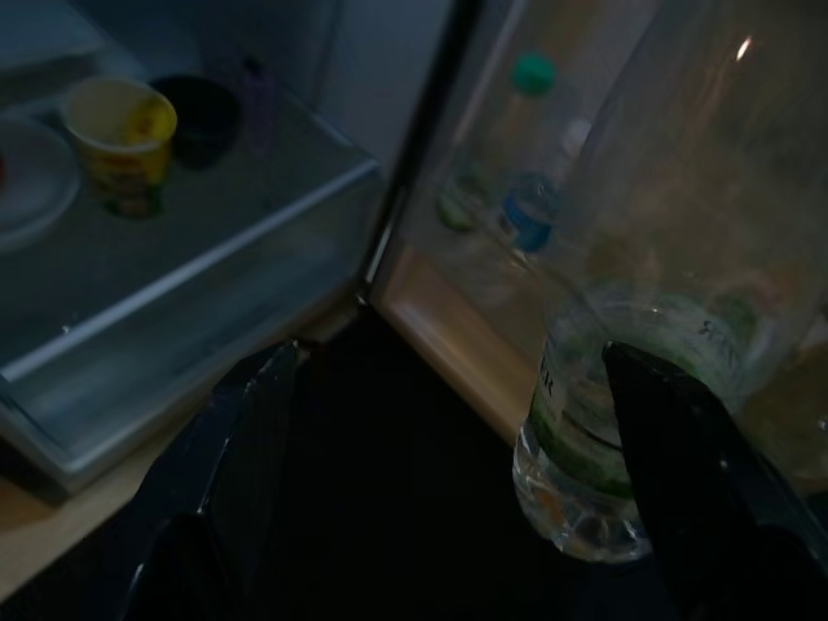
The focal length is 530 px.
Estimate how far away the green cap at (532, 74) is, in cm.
39.4
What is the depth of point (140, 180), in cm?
44.3
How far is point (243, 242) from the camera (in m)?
0.515
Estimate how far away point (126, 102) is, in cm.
44.2
